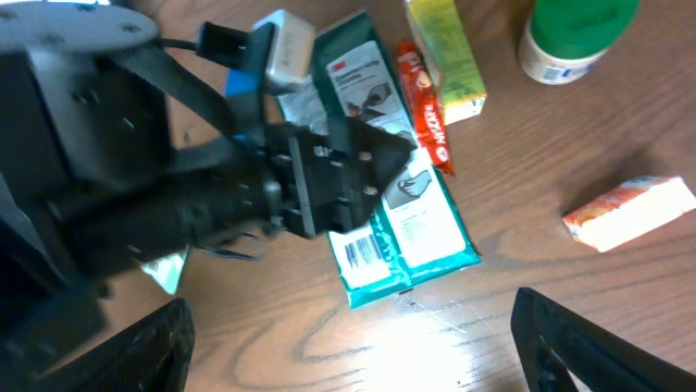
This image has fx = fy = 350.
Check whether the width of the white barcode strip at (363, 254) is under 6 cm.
yes

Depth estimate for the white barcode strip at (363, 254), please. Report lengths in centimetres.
~36.7 cm

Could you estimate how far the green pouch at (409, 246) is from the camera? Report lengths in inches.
~13.9 in

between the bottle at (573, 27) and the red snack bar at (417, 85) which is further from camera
the red snack bar

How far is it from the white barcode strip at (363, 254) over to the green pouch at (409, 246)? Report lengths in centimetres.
~4.8 cm

